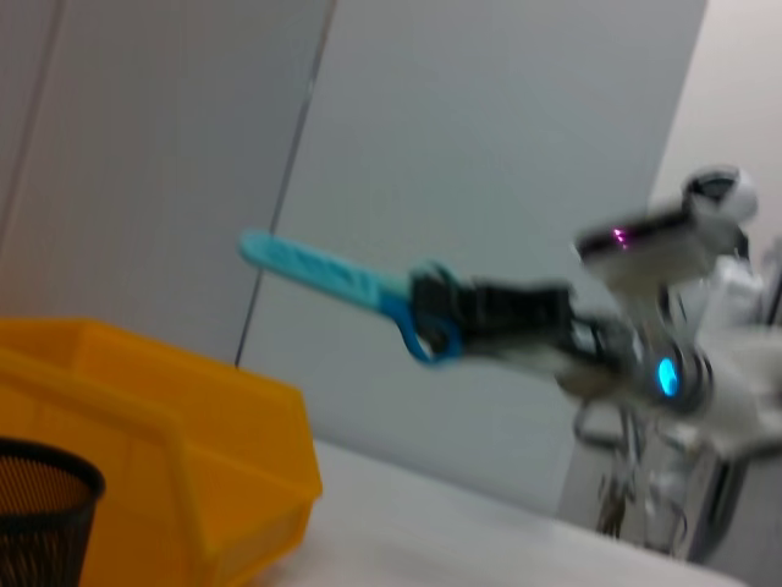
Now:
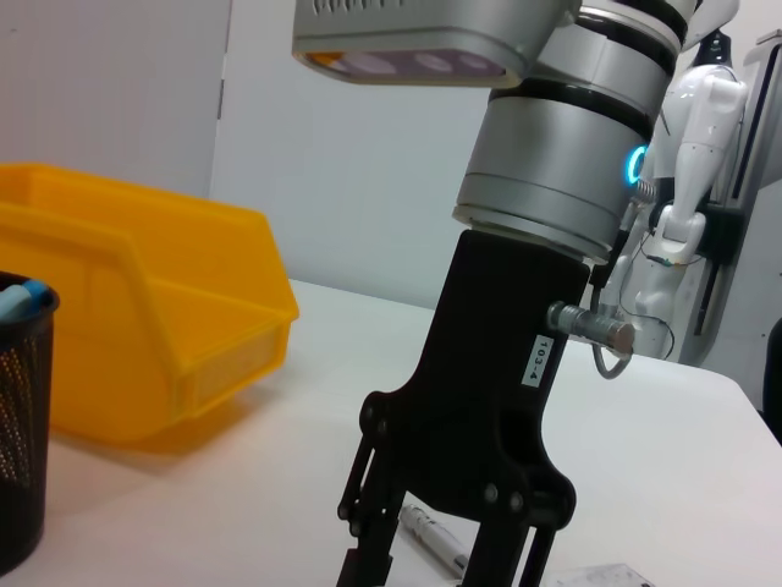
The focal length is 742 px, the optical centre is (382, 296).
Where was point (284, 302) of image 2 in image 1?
[309, 479]
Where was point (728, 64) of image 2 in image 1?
[746, 259]
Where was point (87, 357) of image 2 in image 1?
[114, 528]
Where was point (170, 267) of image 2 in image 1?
[201, 431]
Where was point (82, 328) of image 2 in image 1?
[115, 498]
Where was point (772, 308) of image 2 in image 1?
out of view
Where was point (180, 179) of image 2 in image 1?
[215, 330]
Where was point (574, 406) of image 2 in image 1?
out of view
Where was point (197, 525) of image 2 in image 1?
out of view
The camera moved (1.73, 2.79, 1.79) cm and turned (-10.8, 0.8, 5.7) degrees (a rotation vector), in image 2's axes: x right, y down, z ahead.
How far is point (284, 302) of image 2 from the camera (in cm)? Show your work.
In image 1: (309, 479)
Lens distortion: small
Corrected for the turn = (309, 479) rotated by (10.8, -0.8, -5.7) degrees = (312, 343)
Parallax in y = 343 - 302 = 41 px
Pixels from centre = 343 - 296 = 47 px
Depth = (focal length * move down - pixels from centre * move ahead) / parallax = (742 * 2.79 - 47 * 1.79) / 41 = (2070.18 - 84.13) / 41 = 1986.05 / 41 = 48.4 cm
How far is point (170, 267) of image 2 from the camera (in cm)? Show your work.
In image 1: (201, 431)
Lens distortion: small
Corrected for the turn = (201, 431) rotated by (10.8, -0.8, -5.7) degrees = (201, 308)
Parallax in y = 308 - 267 = 41 px
Pixels from centre = 308 - 296 = 12 px
Depth = (focal length * move down - pixels from centre * move ahead) / parallax = (742 * 2.79 - 12 * 1.79) / 41 = (2070.18 - 21.48) / 41 = 2048.7 / 41 = 50.0 cm
